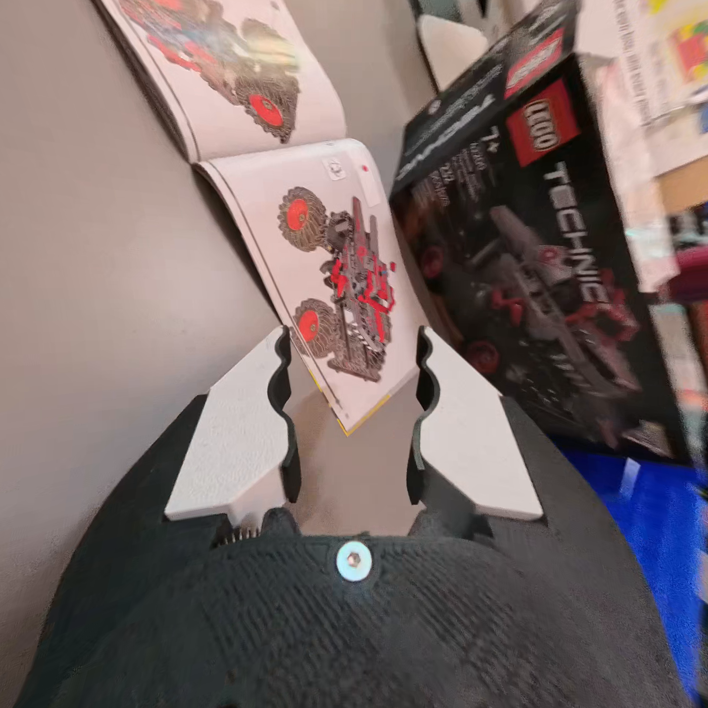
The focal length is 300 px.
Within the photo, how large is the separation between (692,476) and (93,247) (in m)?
0.69

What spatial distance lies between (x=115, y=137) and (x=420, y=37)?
1.108 feet

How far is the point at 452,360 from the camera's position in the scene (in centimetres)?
10.5

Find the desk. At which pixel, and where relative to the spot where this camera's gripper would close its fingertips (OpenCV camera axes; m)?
[96,229], offset (-0.123, -0.045, -0.011)

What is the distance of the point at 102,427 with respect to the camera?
0.14 metres

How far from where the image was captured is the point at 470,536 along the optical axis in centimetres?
6.5

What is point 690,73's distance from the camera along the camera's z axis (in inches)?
8.41

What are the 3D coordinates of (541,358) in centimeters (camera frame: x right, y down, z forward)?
(14.8, 0.4, 23.4)

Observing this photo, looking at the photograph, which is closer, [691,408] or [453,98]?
[691,408]

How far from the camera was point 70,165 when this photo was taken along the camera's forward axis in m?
0.14

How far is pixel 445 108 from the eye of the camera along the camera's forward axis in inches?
9.35

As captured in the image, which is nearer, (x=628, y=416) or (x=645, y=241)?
(x=645, y=241)

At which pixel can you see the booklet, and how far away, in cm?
[333,268], 21.2 cm

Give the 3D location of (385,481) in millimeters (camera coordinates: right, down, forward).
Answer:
(23, 96, 224)

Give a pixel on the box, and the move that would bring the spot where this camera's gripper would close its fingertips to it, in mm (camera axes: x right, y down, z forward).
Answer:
(536, 249), offset (123, -56, 47)

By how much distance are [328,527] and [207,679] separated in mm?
171

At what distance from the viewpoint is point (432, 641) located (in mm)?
41

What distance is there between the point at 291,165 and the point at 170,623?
0.717 ft

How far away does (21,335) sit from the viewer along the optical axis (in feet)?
0.41
